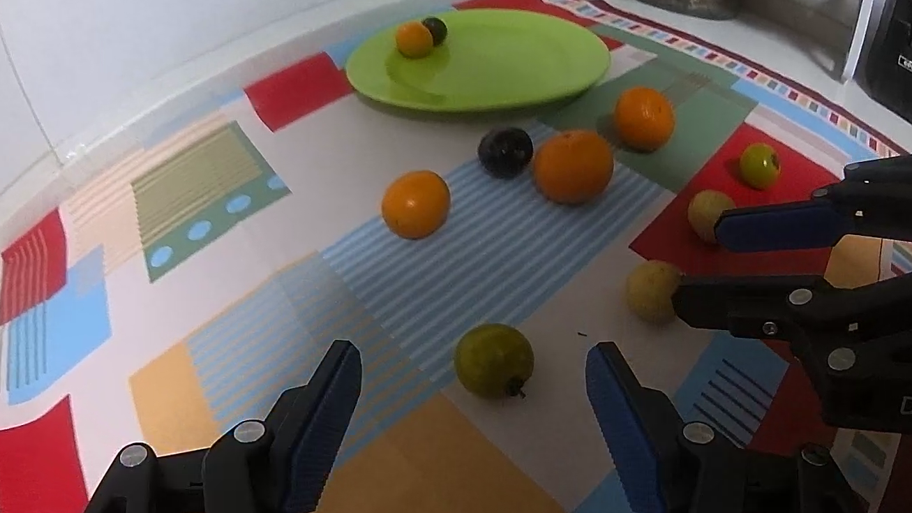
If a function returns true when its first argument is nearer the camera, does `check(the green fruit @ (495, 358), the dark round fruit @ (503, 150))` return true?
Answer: yes
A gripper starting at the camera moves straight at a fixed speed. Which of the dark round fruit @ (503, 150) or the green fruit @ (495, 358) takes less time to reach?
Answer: the green fruit
